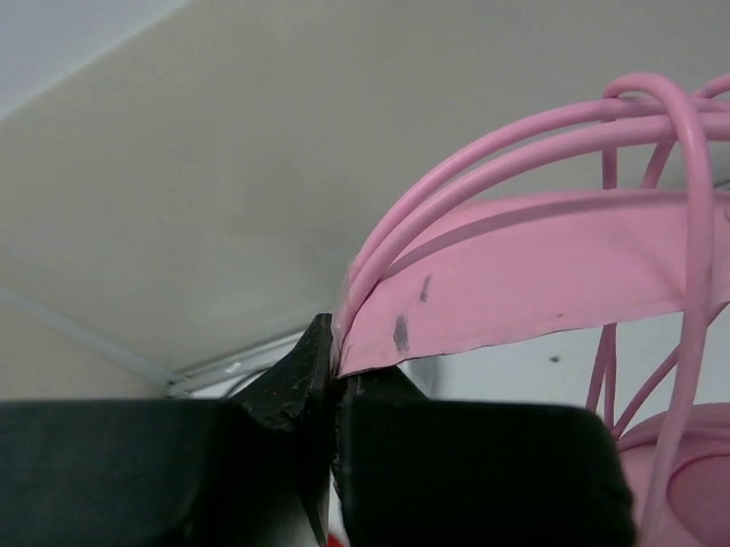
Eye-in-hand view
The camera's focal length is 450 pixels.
est. distance the spot at x=587, y=256 to the spot at x=713, y=286 (centimetres):
2.4
the spot at x=587, y=256 distance from viewpoint (centimetres):
9.0
distance the spot at x=30, y=52 to the spot at x=642, y=43 (centimetres):
62.4
depth reading for the spot at x=103, y=214 (centimetres):
54.3
the spot at x=642, y=43 depth value (centimetres):
48.3
straight-line distance the spot at x=274, y=370 to the spot at x=567, y=52 (centimetres):
52.1
larger camera distance the spot at x=567, y=52 or the spot at x=274, y=370:
spot at x=567, y=52
nearer item, the spot at x=713, y=286 vs the spot at x=30, y=52:
spot at x=713, y=286
